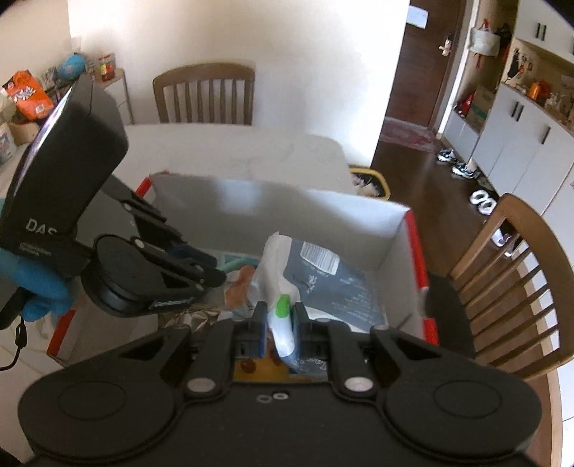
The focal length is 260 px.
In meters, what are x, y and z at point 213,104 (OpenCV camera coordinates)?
(-0.308, -0.650, 1.087)

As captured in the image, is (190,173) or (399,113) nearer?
(190,173)

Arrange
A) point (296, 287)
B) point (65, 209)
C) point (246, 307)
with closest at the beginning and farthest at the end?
point (65, 209), point (296, 287), point (246, 307)

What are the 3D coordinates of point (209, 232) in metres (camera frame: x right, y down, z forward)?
(-0.085, -0.015, 0.311)

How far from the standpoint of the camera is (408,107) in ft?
7.90

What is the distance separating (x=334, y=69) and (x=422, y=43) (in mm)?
1934

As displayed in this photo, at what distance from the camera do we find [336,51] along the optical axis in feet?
2.94

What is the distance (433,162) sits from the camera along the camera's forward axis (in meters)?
2.08

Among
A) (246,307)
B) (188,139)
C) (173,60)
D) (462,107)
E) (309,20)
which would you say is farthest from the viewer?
(462,107)

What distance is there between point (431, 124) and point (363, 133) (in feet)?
6.65

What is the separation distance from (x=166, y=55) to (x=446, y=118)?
2697mm

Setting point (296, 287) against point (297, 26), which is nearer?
point (296, 287)

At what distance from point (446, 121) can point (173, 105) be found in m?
2.69

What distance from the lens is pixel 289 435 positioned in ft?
0.14

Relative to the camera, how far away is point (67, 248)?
91mm

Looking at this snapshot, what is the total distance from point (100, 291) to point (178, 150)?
0.46 m

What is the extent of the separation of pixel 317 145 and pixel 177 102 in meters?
0.88

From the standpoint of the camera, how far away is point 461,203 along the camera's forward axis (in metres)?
1.72

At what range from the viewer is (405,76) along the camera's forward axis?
84.56 inches

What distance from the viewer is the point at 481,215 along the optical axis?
164.0 centimetres

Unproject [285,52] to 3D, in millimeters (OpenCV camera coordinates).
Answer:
(20, -820, 922)

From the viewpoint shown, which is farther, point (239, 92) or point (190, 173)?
point (239, 92)

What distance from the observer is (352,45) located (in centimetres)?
85.9
